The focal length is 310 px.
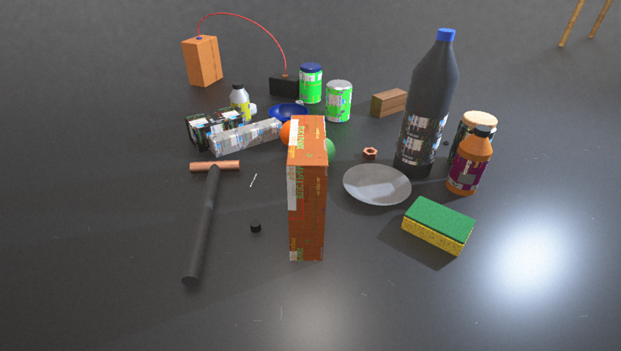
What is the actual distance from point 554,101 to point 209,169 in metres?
1.18

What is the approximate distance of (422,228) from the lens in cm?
56.1

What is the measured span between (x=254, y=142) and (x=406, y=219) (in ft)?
1.45

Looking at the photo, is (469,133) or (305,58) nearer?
(469,133)

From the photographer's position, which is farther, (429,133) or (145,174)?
(145,174)

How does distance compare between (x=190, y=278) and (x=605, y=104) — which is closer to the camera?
(x=190, y=278)

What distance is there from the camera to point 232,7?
2512mm

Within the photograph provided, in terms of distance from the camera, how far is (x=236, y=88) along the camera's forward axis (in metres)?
0.86

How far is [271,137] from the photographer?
2.772 feet

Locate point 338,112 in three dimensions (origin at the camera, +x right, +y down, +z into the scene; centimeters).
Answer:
(8.3, -18.5, 91.3)

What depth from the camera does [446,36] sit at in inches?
22.11

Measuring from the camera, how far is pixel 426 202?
0.60 meters

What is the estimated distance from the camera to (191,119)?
0.80 meters

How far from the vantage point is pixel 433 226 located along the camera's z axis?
0.55m

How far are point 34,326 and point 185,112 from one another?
0.68 metres

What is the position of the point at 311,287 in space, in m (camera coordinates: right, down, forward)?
(0.002, 0.177, 0.491)

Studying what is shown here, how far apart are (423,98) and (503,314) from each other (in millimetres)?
391
